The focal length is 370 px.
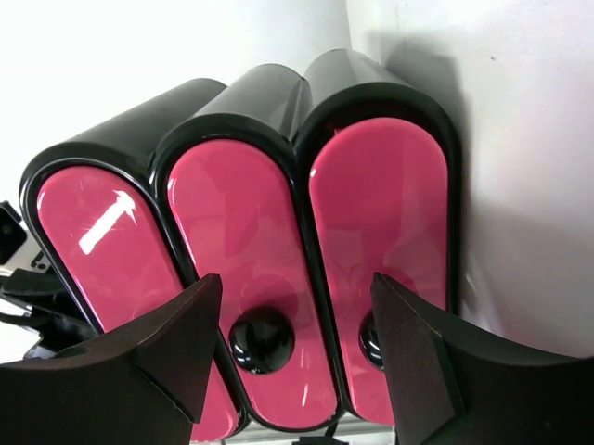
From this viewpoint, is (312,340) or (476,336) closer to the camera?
(476,336)

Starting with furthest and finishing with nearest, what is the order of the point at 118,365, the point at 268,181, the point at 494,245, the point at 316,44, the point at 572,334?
the point at 316,44
the point at 268,181
the point at 494,245
the point at 572,334
the point at 118,365

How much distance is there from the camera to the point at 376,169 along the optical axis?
136mm

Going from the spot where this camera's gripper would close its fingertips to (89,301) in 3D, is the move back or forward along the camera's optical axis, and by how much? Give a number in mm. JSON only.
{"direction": "forward", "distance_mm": 24}

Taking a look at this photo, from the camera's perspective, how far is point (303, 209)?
0.490 feet

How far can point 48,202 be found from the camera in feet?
0.488

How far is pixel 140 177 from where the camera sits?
0.145 meters

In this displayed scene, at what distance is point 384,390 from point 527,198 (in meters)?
0.146

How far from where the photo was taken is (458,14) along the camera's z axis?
11.9 cm

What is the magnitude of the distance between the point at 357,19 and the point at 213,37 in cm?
30.3

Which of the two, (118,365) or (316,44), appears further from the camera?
(316,44)

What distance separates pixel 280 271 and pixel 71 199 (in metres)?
0.092

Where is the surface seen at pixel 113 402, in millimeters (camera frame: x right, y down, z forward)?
(-33, 30, 62)

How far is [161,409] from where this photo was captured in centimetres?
8.3

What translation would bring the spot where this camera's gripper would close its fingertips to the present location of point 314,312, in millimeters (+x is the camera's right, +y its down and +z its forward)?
(8, 19, 26)

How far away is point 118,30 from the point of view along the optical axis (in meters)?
0.609

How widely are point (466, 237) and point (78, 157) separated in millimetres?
157

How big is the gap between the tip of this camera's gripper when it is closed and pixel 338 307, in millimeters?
34

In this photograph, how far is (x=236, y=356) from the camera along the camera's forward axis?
16.2 cm

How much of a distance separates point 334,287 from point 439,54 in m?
0.107

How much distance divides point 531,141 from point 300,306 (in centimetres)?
11.8

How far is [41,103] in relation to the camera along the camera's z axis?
2.174 feet

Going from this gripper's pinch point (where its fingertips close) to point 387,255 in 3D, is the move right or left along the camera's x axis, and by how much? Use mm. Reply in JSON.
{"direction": "right", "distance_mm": 38}

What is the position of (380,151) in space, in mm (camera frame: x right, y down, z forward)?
(28, -27, 133)

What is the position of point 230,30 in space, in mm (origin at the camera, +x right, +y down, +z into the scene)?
(-122, -328, 603)

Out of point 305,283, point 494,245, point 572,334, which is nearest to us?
point 572,334

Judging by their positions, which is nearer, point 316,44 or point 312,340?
point 312,340
